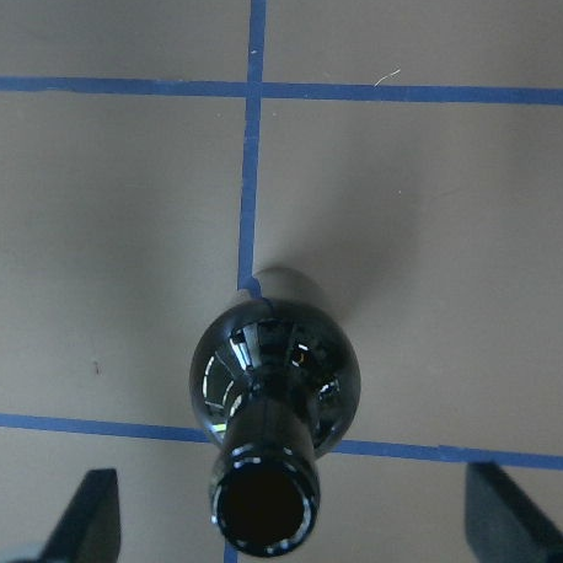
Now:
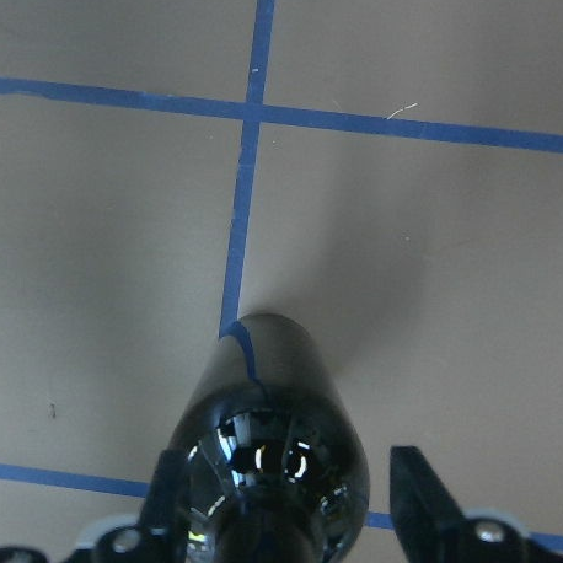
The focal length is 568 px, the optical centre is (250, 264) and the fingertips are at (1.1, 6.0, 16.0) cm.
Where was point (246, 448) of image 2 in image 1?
[254, 349]
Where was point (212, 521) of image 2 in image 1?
[226, 408]
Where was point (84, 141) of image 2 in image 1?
[108, 127]
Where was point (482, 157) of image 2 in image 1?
[463, 114]
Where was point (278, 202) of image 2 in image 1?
[281, 168]
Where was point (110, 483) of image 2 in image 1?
[149, 429]
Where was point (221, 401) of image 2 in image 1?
[233, 316]
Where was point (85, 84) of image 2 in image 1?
[105, 77]
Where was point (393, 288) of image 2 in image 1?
[391, 238]
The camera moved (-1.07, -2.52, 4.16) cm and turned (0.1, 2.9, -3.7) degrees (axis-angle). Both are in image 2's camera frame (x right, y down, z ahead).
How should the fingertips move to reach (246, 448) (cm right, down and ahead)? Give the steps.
In image 1: (254, 349)
Lens distortion: small
With the camera's turn undone = (254, 349) rotated by (-0.1, -2.9, 3.7) degrees = (220, 349)
Parallax in y = 349 − 448 = -99 px
Pixels from centre = 349 − 264 = 85 px
Depth = (focal length × move down − pixels from centre × move ahead) / parallax = (568 × (-2.52) − 85 × 4.16) / (-99) = (-1431.36 − 353.6) / (-99) = -1784.96 / (-99) = 18.0 cm
Right of the camera = (x − centre x) × depth / focal length = (246 − 250) × 18.0 / 568 = -0.1 cm
Down from the camera = (y − centre y) × depth / focal length = (448 − 264) × 18.0 / 568 = 5.8 cm
Offset = (right, down, depth) − fingertips = (-0.1, 5.8, 18.0) − (1.1, 6.0, 16.0) = (-1.2, -0.2, 2.0) cm
Would the fingertips close on that exact spot? no
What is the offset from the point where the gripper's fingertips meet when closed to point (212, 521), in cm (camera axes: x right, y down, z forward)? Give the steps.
In image 1: (226, 408)
Lens distortion: small
With the camera's turn undone = (226, 408) rotated by (-0.1, -2.9, 3.7) degrees = (188, 407)
Parallax in y = 407 − 521 = -114 px
Pixels from centre = 407 − 264 = 143 px
Depth = (focal length × move down − pixels from centre × move ahead) / parallax = (568 × (-2.52) − 143 × 4.16) / (-114) = (-1431.36 − 594.88) / (-114) = -2026.24 / (-114) = 17.8 cm
Right of the camera = (x − centre x) × depth / focal length = (212 − 250) × 17.8 / 568 = -1.2 cm
Down from the camera = (y − centre y) × depth / focal length = (521 − 264) × 17.8 / 568 = 8.1 cm
Offset = (right, down, depth) − fingertips = (-1.2, 8.1, 17.8) − (1.1, 6.0, 16.0) = (-2.3, 2.1, 1.8) cm
Would the fingertips close on that exact spot? no
